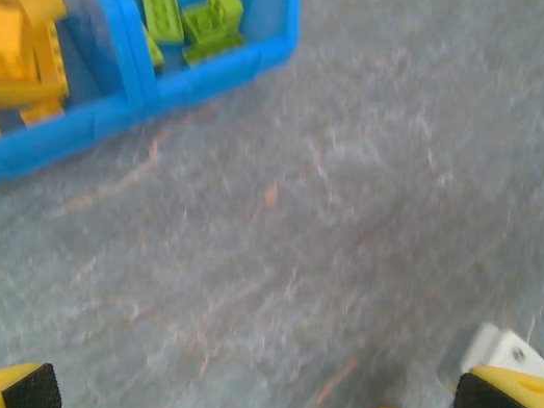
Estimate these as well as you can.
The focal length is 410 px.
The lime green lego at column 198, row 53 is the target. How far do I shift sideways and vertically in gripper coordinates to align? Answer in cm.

Move the gripper 5.7 centimetres to the left and 5.6 centimetres up.

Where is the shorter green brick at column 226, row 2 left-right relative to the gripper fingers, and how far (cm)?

Estimate: 3.1 centimetres to the left.

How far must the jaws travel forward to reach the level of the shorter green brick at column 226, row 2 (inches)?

14.4 inches forward.

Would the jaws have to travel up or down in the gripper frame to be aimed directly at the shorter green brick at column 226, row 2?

It's up in the gripper's frame.

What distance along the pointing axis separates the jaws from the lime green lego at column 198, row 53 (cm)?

Roughly 34.5 centimetres.

